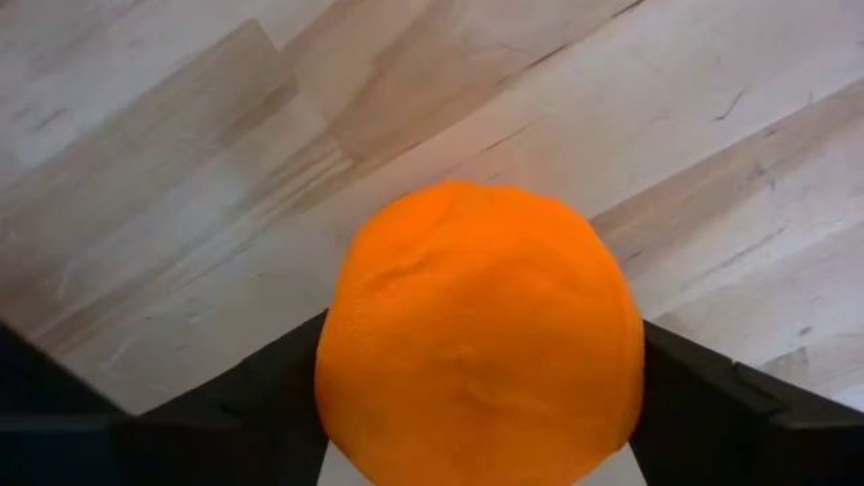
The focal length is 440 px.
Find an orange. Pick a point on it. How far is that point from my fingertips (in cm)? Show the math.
Where the fingertips would meet: at (476, 323), depth ≈ 11.0 cm
Orange: at (481, 336), depth ≈ 7.8 cm
Forward = object depth - fingertip depth = 7.8 - 11.0 = -3.2 cm
Right of the fingertips ≈ -0.2 cm
Down from the fingertips ≈ -0.3 cm
Straight-line distance = √(forward² + right² + down²) = √((-3.2)² + (-0.2)² + (-0.3)²) = 3.2 cm
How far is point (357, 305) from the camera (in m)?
0.079
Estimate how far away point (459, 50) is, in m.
0.101
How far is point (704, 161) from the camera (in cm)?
11.8
